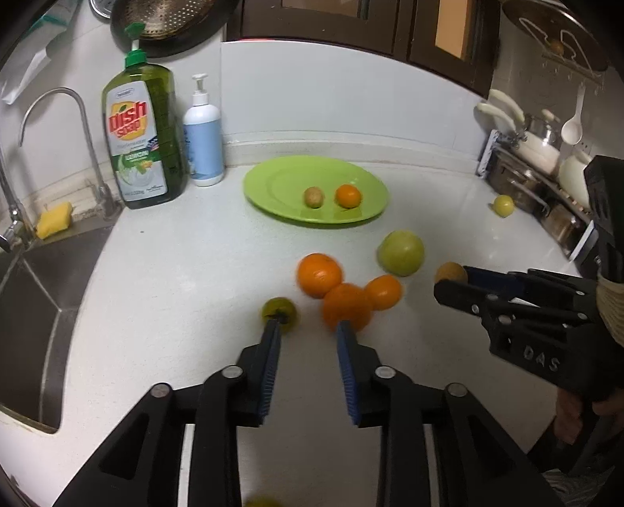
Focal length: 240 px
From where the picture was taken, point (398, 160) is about 529 millimeters away.
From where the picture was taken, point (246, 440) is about 125 millimeters away.
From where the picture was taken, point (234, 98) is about 360 millimeters away.
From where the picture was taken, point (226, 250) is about 261 millimeters away.
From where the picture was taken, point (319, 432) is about 135 millimeters away.
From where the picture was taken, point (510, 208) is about 398 millimeters away.
